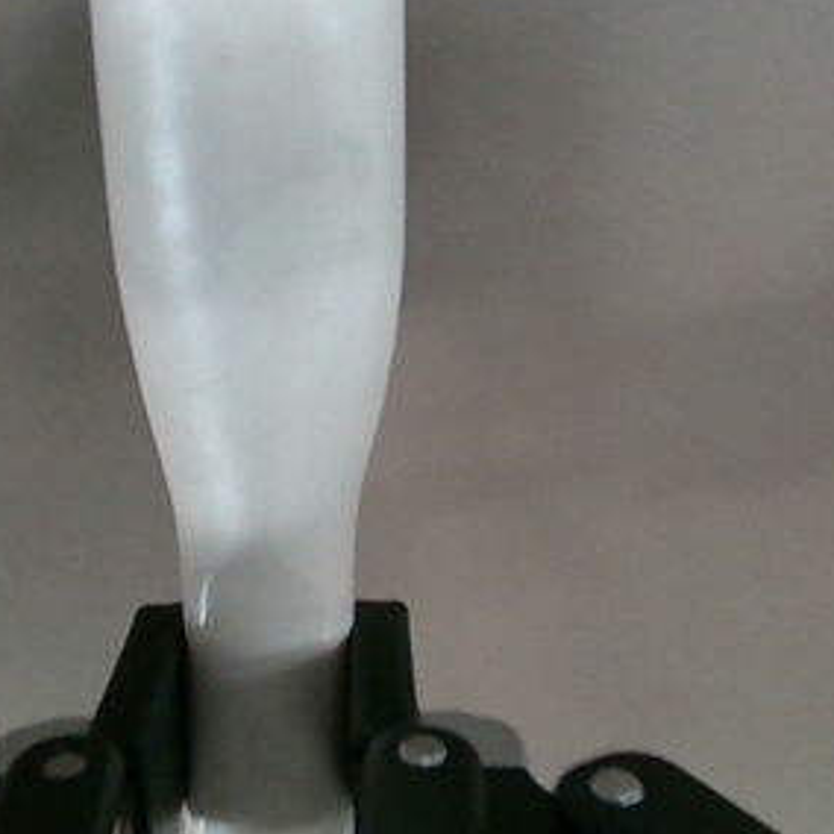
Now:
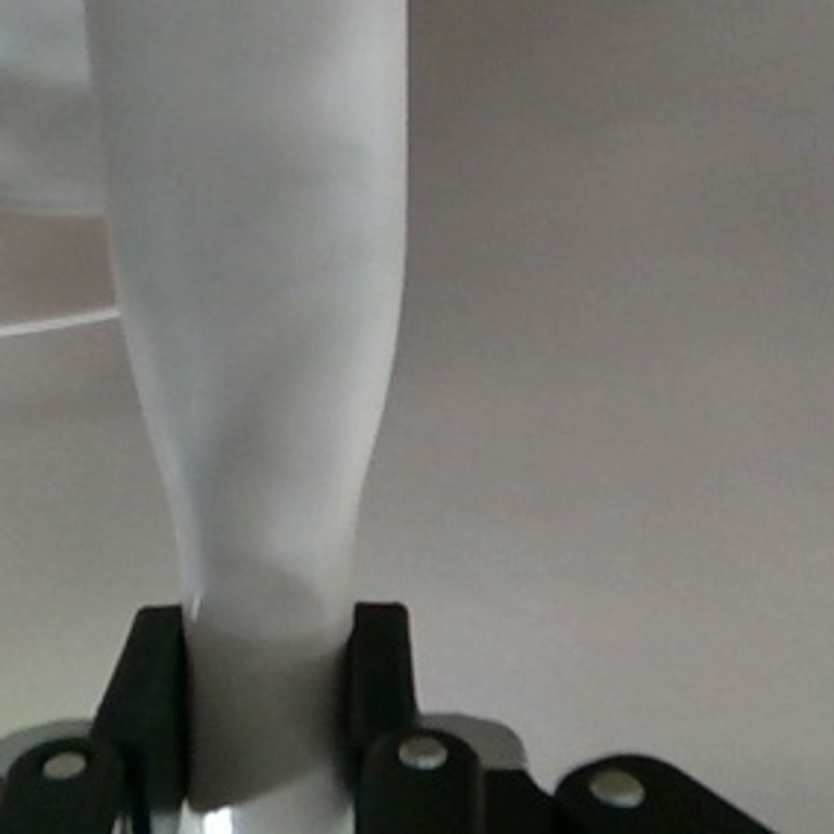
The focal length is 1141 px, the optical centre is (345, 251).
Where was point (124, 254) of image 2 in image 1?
moved
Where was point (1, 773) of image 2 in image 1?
on the gripper
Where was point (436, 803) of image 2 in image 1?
on the gripper
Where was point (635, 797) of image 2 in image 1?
on the gripper
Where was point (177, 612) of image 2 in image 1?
on the gripper
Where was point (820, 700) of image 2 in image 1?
out of view
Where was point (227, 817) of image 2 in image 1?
moved
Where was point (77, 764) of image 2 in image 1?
on the gripper
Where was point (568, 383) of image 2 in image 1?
out of view
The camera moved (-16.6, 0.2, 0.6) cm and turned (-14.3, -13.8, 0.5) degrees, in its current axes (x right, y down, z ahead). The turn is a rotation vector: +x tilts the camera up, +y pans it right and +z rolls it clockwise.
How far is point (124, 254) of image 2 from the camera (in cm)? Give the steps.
In image 1: it moved, so can't triangulate
Estimated depth ≈ 14.6 cm
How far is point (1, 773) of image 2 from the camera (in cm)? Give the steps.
In image 1: it moves with the camera, so can't triangulate
Estimated depth ≈ 11.7 cm
